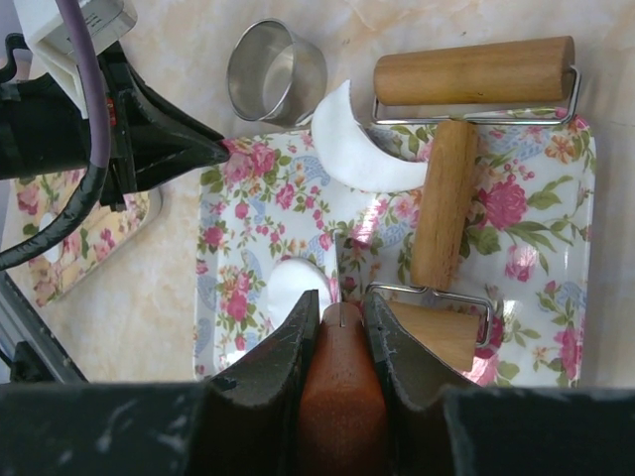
Prompt: please estimate depth for the spot at (370, 230)
[A] 28.4 cm
[B] 41.5 cm
Response: A

Prompt: If I drew a straight line from the spot at (580, 237) to the spot at (257, 335), how long would it be?
[A] 24.5 cm
[B] 15.1 cm
Response: A

Prompt: In three-dimensional space, how far apart are the spot at (425, 126) and the spot at (370, 230)?
[A] 3.9 cm
[B] 7.5 cm
Response: B

Prompt: Please give distance of the spot at (572, 135) from the spot at (504, 332).
[A] 21.8 cm
[B] 11.1 cm
Response: B

Prompt: Where along the depth axis is the spot at (580, 237), counting from the camera?
[A] 38.5 cm
[B] 20.4 cm
[C] 10.8 cm
[D] 5.7 cm
Response: B

Prompt: Determine whether the spot at (572, 135) is positioned at a distance of less than 9.6 cm from the camera.
[A] Yes
[B] No
Response: B

Prompt: What's the depth of the spot at (425, 126) in this frame?
[A] 6.1 cm
[B] 12.4 cm
[C] 51.3 cm
[D] 25.2 cm
Response: D

Prompt: which is deeper the spot at (257, 335) or the spot at (504, 332)
[A] the spot at (504, 332)
[B] the spot at (257, 335)
Response: B

